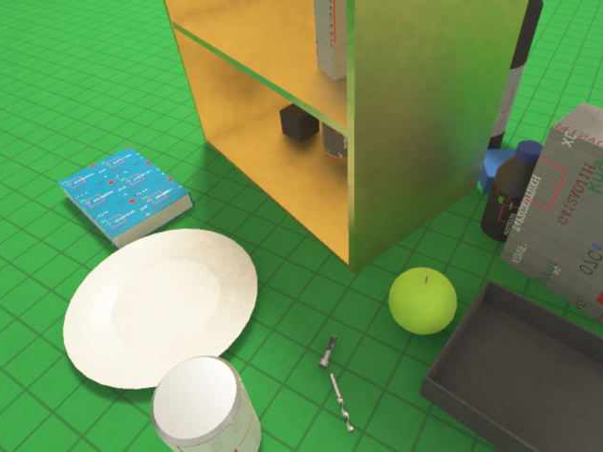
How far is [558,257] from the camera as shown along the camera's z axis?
0.474 m

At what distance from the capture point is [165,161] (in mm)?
768

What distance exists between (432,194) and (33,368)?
1.750ft

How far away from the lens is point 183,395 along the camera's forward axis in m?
0.348

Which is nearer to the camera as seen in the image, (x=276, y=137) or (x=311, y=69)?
(x=311, y=69)

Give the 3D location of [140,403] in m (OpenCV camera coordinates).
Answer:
(-0.170, 0.189, 0.461)

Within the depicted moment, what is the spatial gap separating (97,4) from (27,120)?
71.4cm

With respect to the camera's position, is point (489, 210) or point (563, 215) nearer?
point (563, 215)

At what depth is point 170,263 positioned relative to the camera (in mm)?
592

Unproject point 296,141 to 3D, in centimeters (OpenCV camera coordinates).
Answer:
(-0.8, -15.2, 76.1)

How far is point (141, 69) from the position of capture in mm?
1043

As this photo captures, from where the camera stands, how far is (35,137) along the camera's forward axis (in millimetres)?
860

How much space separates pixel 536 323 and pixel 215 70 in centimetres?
61.6

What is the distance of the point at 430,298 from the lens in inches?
17.31

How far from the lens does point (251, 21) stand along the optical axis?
61.9 cm

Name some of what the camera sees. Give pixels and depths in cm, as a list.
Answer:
- can (204,409): 33.9 cm
- bottle (509,190): 51.1 cm
- plate (159,307): 54.1 cm

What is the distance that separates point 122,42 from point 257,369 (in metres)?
1.047

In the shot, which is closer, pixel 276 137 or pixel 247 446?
pixel 247 446
